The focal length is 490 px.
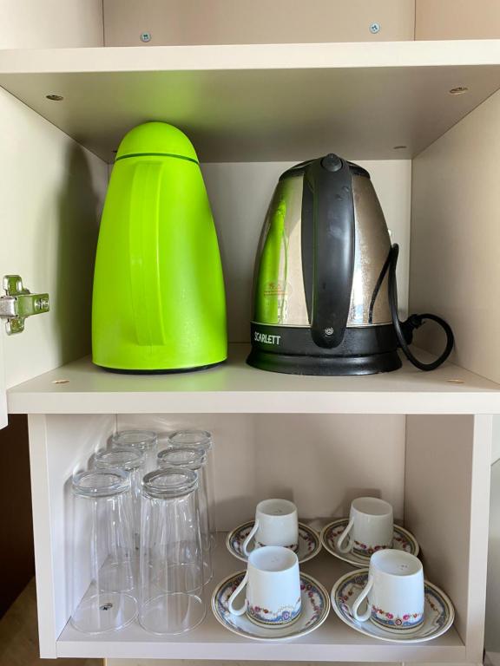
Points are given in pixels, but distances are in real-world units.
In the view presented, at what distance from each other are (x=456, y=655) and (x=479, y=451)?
0.22 m

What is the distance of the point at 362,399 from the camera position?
475mm

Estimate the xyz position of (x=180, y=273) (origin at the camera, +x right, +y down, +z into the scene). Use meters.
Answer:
(-0.08, -0.07, 0.55)

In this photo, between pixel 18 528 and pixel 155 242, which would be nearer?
pixel 155 242

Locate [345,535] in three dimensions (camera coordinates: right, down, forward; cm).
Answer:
(14, 29, 71)

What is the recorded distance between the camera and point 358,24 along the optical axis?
2.36 ft

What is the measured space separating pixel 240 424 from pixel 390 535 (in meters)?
0.27

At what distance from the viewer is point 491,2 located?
60 centimetres

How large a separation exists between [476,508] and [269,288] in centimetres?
33

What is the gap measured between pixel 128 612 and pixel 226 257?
19.7 inches

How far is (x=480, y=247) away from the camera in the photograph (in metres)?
0.53

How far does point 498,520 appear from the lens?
65 centimetres

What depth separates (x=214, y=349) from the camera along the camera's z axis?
1.91ft

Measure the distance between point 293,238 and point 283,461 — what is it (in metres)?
0.40

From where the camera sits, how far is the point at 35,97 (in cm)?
51

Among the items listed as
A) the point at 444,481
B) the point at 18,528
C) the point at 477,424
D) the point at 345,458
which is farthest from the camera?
the point at 18,528

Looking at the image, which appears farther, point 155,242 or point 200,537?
point 200,537

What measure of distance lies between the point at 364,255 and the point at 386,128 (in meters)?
0.18

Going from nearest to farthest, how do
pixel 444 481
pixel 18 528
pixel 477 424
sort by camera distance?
pixel 477 424 < pixel 444 481 < pixel 18 528

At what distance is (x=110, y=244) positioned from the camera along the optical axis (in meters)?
0.56

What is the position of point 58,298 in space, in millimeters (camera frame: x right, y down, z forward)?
(-232, -42, 600)

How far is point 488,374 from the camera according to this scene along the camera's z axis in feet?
1.70

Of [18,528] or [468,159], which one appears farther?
[18,528]
